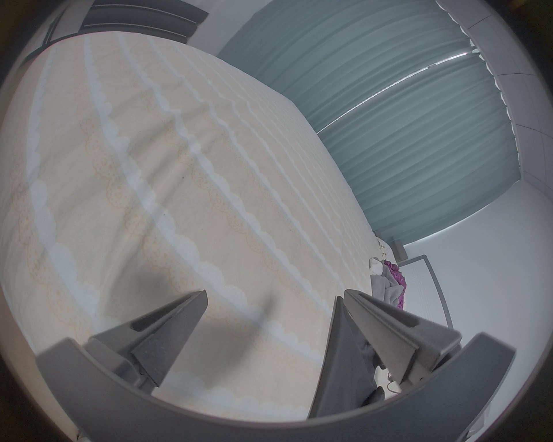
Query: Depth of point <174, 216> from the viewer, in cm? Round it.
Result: 11 cm.
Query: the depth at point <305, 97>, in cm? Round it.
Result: 120 cm.
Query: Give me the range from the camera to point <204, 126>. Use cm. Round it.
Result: 17 cm.
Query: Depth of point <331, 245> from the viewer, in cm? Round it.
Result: 32 cm.
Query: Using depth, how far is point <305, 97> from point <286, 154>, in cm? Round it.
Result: 140 cm.
